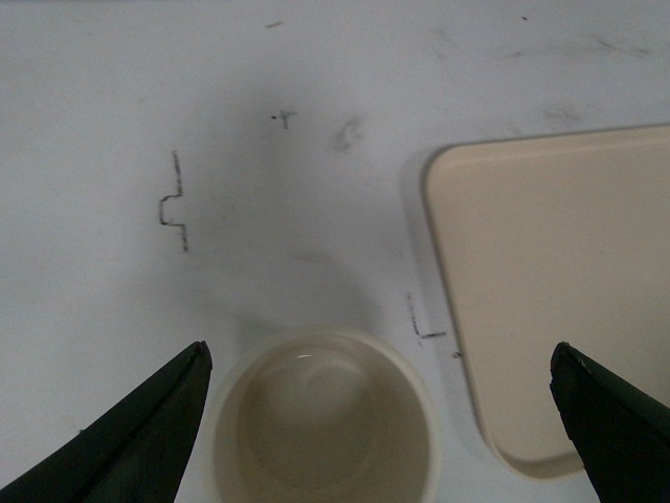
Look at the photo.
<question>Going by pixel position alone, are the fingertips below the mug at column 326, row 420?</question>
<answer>No.</answer>
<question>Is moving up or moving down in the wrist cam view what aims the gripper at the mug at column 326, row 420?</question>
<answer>Going by the hand-eye camera, the hand must shift toward the mug at column 326, row 420 down.</answer>
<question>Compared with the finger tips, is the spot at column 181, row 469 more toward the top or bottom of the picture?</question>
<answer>The spot at column 181, row 469 is closer to the bottom edge than the finger tips.</answer>
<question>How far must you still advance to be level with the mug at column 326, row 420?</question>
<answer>The fingertips would draw even with the mug at column 326, row 420 after a forward move of 3.3 inches.</answer>
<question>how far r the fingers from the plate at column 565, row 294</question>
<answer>Distance from the claw tips to the plate at column 565, row 294 is estimated at 9.1 inches.</answer>
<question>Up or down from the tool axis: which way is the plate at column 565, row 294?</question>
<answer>For pointing at the plate at column 565, row 294, the required vertical shift in gripper coordinates is down.</answer>
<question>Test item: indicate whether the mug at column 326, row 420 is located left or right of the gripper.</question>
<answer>The mug at column 326, row 420 lies to the gripper's left.</answer>
